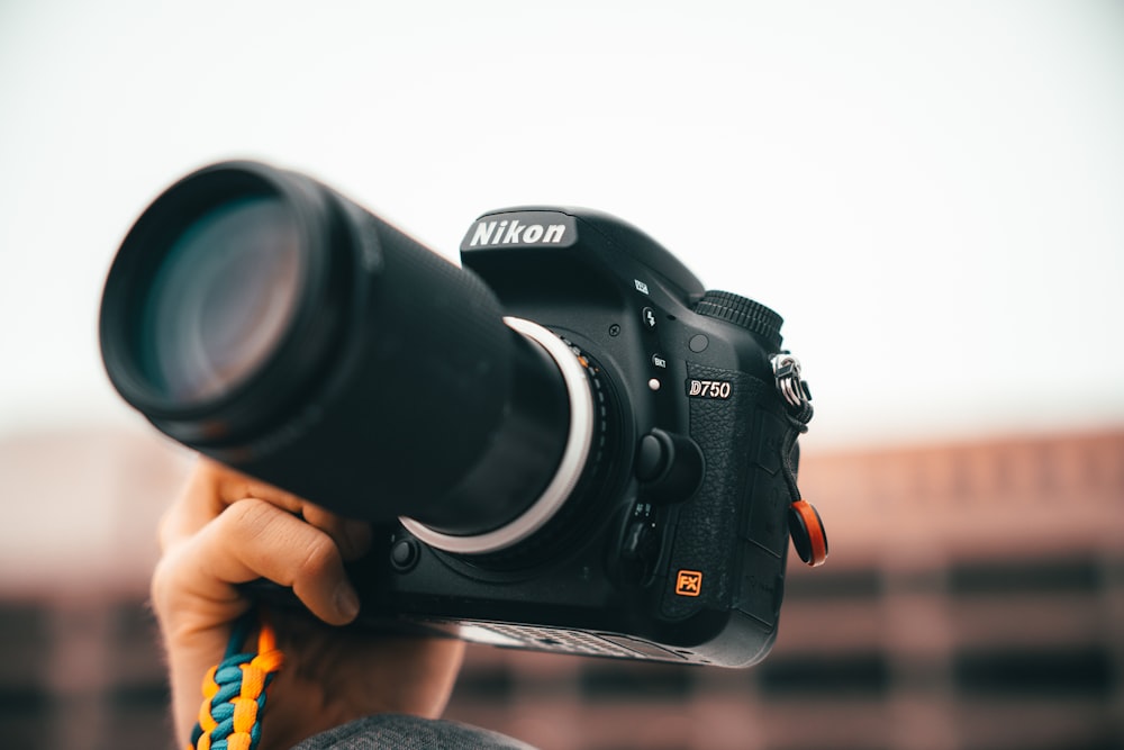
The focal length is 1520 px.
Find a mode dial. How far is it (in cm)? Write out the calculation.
Location: (742, 314)
Opposite edges: (703, 298), (779, 330)
Size in pixels = √((779 - 703)² + (330 - 298)²) = 82 px
Physical size ≈ 2.5 cm
Distance from the camera = focal length · physical size / size in pixels = 1520 · 2.5 / 82 = 46.3 cm
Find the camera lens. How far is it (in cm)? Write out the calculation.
Location: (340, 358)
Opposite edges: (120, 250), (576, 479)
Size in pixels = √((576 - 120)² + (479 - 250)²) = 510 px
Physical size ≈ 11.8 cm
Distance from the camera = focal length · physical size / size in pixels = 1520 · 11.8 / 510 = 35.2 cm
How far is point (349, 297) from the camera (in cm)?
33.6
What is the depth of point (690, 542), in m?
0.44
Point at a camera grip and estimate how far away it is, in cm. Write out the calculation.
Location: (733, 505)
Opposite edges: (724, 611), (744, 372)
Size in pixels = √((744 - 724)² + (611 - 372)²) = 240 px
Physical size ≈ 7.0 cm
Distance from the camera = focal length · physical size / size in pixels = 1520 · 7.0 / 240 = 44.3 cm
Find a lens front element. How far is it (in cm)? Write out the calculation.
Location: (219, 299)
Opposite edges: (165, 396), (275, 198)
Size in pixels = √((275 - 165)² + (396 - 198)²) = 227 px
Physical size ≈ 5.2 cm
Distance from the camera = focal length · physical size / size in pixels = 1520 · 5.2 / 227 = 34.8 cm
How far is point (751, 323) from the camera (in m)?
0.46
